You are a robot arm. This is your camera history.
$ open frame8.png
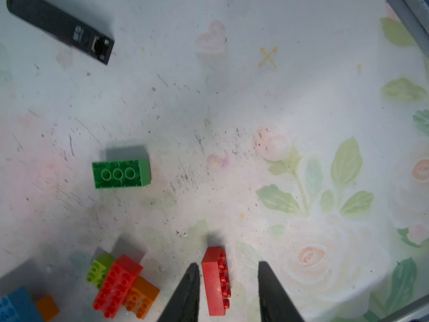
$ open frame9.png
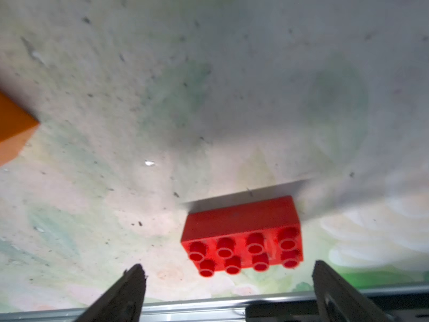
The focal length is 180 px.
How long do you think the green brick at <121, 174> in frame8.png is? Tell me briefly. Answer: The length of the green brick at <121, 174> in frame8.png is about 0.073 meters.
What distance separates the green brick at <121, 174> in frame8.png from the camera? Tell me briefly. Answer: The distance between the lens and the green brick at <121, 174> in frame8.png is 0.231 meters.
